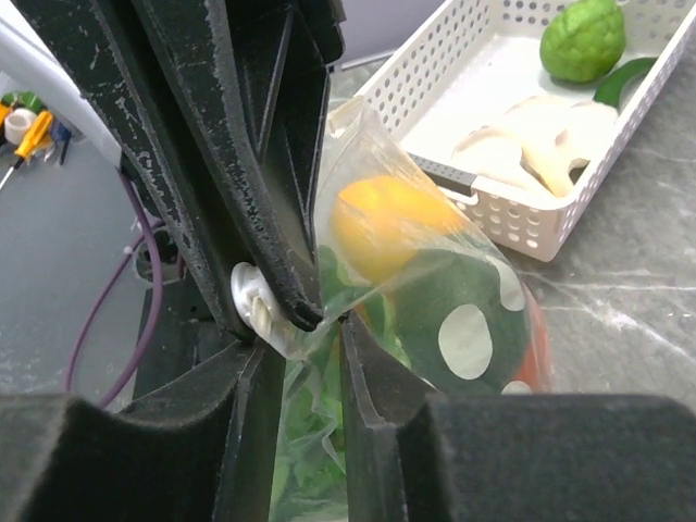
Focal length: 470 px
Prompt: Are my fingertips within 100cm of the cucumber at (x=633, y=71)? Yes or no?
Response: Yes.

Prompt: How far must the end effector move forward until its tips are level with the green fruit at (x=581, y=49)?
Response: Approx. 33.7cm.

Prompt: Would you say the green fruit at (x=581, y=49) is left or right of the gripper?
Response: Right.

